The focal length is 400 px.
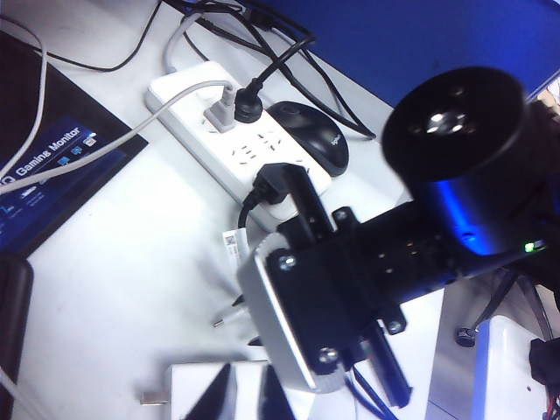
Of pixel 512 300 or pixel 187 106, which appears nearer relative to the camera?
pixel 187 106

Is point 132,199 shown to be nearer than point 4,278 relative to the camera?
No

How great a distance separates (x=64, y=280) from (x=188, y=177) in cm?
13.6

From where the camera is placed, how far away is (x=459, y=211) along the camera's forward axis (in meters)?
0.16

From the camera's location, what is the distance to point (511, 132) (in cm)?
14.0

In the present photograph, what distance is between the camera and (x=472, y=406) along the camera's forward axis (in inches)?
17.84

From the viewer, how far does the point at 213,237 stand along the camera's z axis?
0.35 m

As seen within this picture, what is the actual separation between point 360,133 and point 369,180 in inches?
2.82

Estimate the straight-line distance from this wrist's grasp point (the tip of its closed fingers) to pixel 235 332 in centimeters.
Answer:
22.7

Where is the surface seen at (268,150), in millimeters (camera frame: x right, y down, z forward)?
(-19, -60, 392)

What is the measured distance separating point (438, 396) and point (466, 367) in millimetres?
194

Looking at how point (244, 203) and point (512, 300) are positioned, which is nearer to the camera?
point (244, 203)

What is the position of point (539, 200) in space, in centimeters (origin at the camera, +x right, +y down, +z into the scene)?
(9.9, -0.4, 15.7)

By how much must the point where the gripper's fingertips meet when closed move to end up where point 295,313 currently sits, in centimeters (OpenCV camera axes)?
(1.3, 0.7, 7.9)

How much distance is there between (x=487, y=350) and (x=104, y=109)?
19.84 inches

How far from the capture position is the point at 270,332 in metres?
0.17

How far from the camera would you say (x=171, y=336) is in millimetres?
291

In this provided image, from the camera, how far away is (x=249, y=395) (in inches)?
10.31

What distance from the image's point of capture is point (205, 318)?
0.31 meters

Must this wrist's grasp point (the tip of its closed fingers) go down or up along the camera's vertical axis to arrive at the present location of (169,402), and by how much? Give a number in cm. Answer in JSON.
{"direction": "down", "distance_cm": 7.9}

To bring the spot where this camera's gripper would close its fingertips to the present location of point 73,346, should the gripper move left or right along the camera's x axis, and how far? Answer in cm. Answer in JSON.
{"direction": "left", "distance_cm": 13.2}

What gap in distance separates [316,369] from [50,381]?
183 mm

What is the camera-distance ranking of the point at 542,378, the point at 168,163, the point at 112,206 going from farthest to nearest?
1. the point at 542,378
2. the point at 168,163
3. the point at 112,206

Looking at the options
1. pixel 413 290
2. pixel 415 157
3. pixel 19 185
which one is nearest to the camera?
pixel 415 157

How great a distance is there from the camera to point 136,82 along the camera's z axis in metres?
0.40

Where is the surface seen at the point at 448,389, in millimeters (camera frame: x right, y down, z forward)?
(563, 625, 1397)

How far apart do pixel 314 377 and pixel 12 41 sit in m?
0.39
